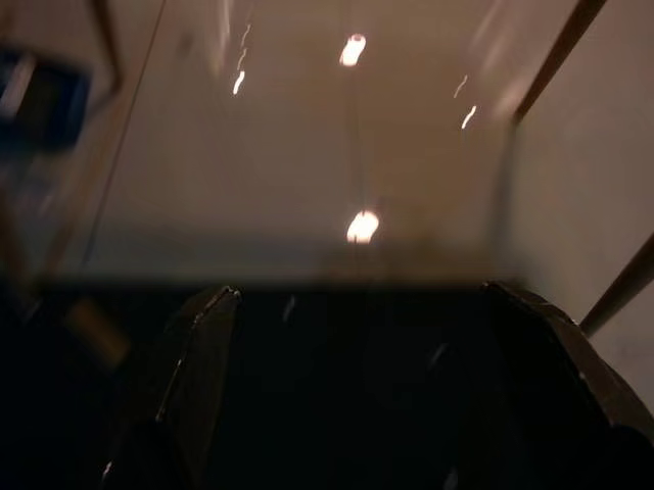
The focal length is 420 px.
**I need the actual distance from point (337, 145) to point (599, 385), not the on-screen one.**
Approx. 864 millimetres

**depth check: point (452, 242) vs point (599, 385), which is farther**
Point (452, 242)

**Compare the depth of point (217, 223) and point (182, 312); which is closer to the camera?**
Point (182, 312)

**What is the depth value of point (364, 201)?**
Approx. 860 millimetres

